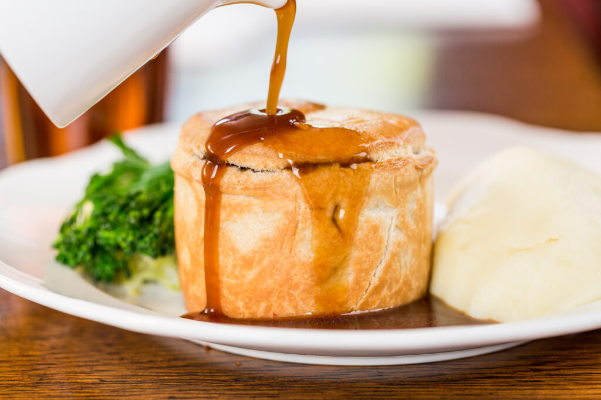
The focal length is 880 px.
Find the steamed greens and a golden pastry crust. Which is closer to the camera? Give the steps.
Steamed greens: pixel (121, 221), depth ≈ 36.8 cm
Golden pastry crust: pixel (291, 226), depth ≈ 30.5 cm
Depths: 30.5 < 36.8
Answer: golden pastry crust
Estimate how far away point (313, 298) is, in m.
0.311
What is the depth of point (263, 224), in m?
0.308
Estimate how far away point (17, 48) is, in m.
0.259
